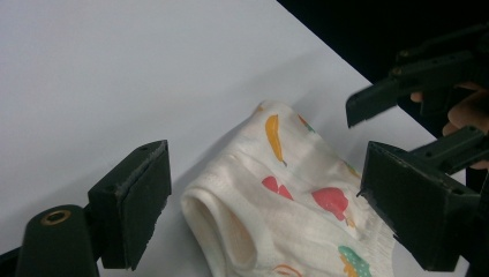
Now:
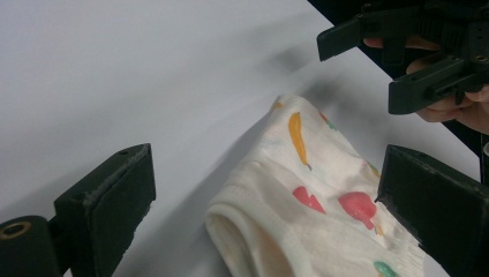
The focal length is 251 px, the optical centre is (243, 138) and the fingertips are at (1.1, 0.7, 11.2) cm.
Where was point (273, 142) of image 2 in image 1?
[249, 139]
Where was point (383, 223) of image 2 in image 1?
[355, 216]
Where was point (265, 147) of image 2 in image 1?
[240, 142]
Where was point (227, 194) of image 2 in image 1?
[201, 180]
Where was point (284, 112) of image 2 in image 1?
[263, 114]
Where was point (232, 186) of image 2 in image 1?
[206, 173]
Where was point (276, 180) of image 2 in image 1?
[247, 170]
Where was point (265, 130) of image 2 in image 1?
[243, 129]
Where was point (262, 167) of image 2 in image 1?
[235, 159]
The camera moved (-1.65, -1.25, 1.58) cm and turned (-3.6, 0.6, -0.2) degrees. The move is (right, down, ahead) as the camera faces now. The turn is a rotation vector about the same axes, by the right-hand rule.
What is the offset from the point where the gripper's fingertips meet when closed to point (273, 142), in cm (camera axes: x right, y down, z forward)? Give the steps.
Same point in image 1: (249, 139)
Lens distortion: small
Without the rotation = (249, 139) rotated by (3.6, -0.6, 0.2) degrees = (246, 123)
Parallax in x = 246 − 273 = -27 px
Pixels from centre = 246 − 243 = 3 px
Depth = (focal length × move right − pixels from centre × move ahead) / parallax = (251 × (-1.65) − 3 × 1.58) / (-27) = (-414.15 − 4.74) / (-27) = -418.89 / (-27) = 15.5 cm
Right of the camera = (x − centre x) × depth / focal length = (273 − 243) × 15.5 / 251 = 1.9 cm
Down from the camera = (y − centre y) × depth / focal length = (142 − 138) × 15.5 / 251 = 0.2 cm
From the fingertips = (right, down, depth) − fingertips = (1.9, 0.2, 15.5) − (1.1, 0.7, 11.2) = (0.8, -0.5, 4.3) cm
Between the fingers? no
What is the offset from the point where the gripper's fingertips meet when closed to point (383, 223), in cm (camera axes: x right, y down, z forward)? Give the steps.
Same point in image 1: (355, 216)
Lens distortion: small
Without the rotation = (355, 216) rotated by (3.6, -0.6, 0.2) degrees = (350, 199)
Parallax in x = 350 − 383 = -33 px
Pixels from centre = 350 − 243 = 107 px
Depth = (focal length × move right − pixels from centre × move ahead) / parallax = (251 × (-1.65) − 107 × 1.58) / (-33) = (-414.15 − 169.06) / (-33) = -583.21 / (-33) = 17.7 cm
Right of the camera ≈ 10.0 cm
Down from the camera ≈ 6.1 cm
From the fingertips = (right, down, depth) − fingertips = (10.0, 6.1, 17.7) − (1.1, 0.7, 11.2) = (8.9, 5.4, 6.5) cm
Between the fingers? no
